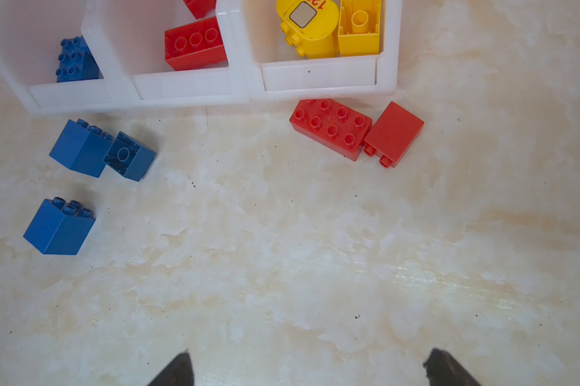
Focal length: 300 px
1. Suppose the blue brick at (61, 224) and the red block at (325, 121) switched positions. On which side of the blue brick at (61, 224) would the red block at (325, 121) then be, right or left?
left
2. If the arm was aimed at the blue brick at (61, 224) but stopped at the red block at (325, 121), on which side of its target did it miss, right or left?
right
